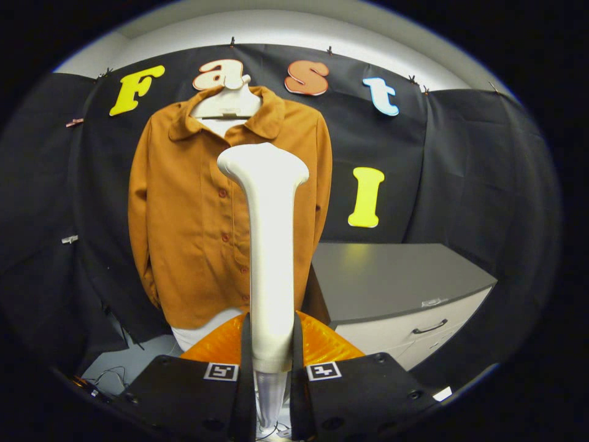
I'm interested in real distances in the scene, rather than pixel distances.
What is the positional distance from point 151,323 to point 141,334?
0.815ft

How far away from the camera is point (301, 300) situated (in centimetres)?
42.3

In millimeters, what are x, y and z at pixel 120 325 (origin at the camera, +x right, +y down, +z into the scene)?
(-1171, 816, 784)

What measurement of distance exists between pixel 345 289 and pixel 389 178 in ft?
2.537

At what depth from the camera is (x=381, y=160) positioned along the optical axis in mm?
859

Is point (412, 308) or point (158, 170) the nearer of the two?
point (412, 308)

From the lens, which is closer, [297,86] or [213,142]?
[213,142]

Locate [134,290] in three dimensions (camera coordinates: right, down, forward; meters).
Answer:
(-0.833, 0.417, 0.746)

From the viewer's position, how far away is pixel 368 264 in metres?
0.439

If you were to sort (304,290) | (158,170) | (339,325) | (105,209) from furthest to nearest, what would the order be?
(105,209) > (304,290) > (158,170) > (339,325)

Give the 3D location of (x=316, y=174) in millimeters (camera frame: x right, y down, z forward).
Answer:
(46, -108, 392)

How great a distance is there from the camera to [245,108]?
13.83 inches

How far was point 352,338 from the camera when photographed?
10.73 inches

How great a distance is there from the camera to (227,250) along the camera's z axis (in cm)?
38.9

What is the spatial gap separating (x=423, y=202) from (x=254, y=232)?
3.600ft

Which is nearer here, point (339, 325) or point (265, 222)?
point (265, 222)

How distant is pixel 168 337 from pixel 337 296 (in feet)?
5.183

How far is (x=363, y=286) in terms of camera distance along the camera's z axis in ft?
1.133

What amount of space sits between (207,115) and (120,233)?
2.472ft

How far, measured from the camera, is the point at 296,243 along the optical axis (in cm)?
39.9

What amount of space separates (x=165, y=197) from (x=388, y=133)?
974 millimetres

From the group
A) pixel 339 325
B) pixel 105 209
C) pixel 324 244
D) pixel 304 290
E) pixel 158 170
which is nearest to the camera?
pixel 339 325

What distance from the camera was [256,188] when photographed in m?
0.133
